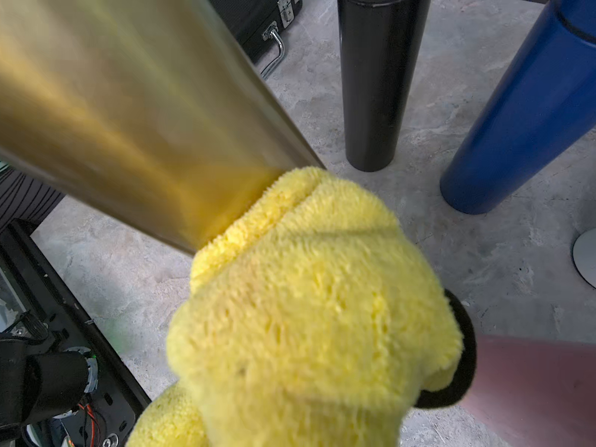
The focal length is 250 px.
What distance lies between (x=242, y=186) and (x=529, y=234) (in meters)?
0.337

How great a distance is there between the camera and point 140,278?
0.352m

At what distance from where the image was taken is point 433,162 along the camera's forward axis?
323mm

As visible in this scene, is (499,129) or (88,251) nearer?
(499,129)

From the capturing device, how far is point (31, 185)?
434 mm

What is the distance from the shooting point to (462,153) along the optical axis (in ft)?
0.825

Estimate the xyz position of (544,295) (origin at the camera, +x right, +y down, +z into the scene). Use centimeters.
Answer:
(24.5, 6.7, 25.6)

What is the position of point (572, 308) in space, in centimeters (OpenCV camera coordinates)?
(26.5, 7.7, 24.8)

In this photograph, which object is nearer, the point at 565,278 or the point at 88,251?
the point at 565,278

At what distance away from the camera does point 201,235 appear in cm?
7.0

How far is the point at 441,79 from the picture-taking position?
1.183 ft

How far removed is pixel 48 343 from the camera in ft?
1.068

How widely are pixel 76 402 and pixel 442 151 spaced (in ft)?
1.727

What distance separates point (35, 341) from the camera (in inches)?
12.65

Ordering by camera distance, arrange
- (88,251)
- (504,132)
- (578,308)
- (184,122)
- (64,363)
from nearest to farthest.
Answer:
(184,122) → (504,132) → (578,308) → (64,363) → (88,251)

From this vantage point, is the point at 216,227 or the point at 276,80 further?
the point at 276,80

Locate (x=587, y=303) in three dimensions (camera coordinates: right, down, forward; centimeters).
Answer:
(27.8, 7.2, 24.7)

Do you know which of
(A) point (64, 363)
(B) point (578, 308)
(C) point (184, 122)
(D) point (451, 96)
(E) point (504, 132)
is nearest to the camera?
(C) point (184, 122)

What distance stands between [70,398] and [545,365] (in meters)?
0.428

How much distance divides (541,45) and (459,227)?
182mm

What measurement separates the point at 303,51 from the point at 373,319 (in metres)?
0.482

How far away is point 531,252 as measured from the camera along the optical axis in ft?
0.886

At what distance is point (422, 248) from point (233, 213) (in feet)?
0.910
